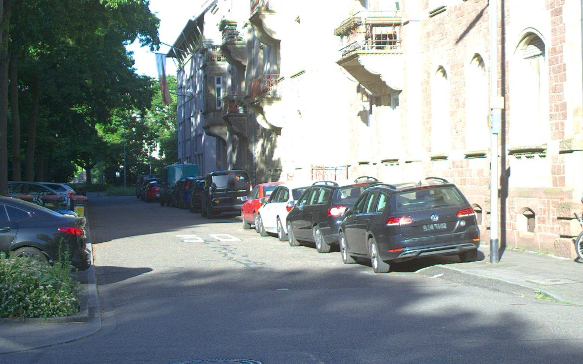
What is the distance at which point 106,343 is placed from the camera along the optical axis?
492 inches

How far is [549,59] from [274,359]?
1541 cm

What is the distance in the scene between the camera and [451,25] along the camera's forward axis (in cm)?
3043

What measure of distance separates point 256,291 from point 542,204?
7.43 meters

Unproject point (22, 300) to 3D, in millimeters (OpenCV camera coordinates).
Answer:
(-3034, 1335, 14770)

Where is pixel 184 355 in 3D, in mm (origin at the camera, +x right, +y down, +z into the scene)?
(-890, 1442, 10905)

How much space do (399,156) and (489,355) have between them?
24.4 metres

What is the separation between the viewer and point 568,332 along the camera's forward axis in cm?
1209

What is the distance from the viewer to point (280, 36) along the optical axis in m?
55.2

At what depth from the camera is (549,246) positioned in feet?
75.7

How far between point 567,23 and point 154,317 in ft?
34.1

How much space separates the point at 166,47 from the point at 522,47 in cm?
4675

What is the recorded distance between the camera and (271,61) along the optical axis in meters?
61.8

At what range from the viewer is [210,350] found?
1129 centimetres

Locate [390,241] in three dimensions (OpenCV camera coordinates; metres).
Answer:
(1.61, 0.96, 21.32)

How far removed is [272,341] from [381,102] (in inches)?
1094

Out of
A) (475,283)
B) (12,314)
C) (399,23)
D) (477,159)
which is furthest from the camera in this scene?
(399,23)

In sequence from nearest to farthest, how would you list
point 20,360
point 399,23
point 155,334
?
point 20,360
point 155,334
point 399,23

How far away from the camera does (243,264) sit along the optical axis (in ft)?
77.9

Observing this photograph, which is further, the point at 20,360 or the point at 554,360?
the point at 20,360

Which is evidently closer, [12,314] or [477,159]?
[12,314]

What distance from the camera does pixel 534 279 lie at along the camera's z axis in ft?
58.4

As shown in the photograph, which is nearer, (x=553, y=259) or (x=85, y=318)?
(x=85, y=318)
